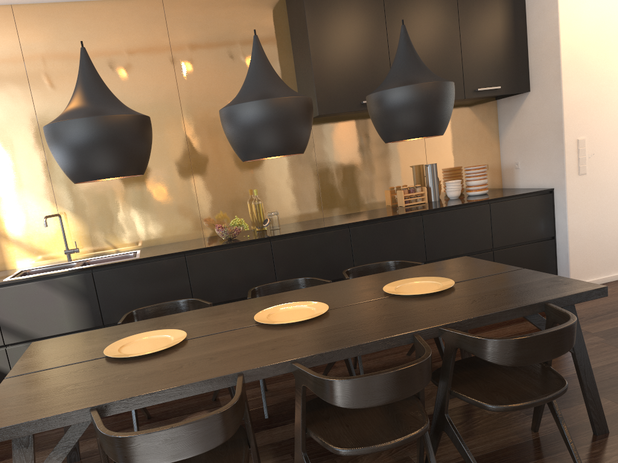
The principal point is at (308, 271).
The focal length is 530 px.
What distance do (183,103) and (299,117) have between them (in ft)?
7.94

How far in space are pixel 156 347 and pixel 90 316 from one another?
63.5 inches

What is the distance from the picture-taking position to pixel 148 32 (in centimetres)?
416

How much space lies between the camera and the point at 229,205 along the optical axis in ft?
14.9

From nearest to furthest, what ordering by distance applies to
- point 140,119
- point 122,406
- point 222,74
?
point 122,406 < point 140,119 < point 222,74

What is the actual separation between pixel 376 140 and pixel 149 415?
304cm

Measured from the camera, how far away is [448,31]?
4.36m

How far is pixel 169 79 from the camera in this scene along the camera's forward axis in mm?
4250

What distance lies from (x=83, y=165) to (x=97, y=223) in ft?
7.81

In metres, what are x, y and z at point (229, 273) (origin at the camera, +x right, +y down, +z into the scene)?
(-0.59, 0.01, 3.91)

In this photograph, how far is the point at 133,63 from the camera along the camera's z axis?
4.16m

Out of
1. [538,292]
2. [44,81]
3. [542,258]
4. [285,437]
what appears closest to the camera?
[538,292]

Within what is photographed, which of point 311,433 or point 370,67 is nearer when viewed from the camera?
point 311,433

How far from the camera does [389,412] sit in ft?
6.67

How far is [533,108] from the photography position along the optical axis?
4658 millimetres

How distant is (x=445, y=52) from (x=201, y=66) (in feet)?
6.53

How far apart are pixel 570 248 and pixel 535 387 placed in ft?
9.52

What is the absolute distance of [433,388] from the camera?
310cm

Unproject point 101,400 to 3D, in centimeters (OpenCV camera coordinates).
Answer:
(-70, 43, 180)

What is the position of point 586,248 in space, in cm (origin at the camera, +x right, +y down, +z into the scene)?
(240, -20, 461)

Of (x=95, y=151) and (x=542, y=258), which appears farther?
(x=542, y=258)

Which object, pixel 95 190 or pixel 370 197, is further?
pixel 370 197

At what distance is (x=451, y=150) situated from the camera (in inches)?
199
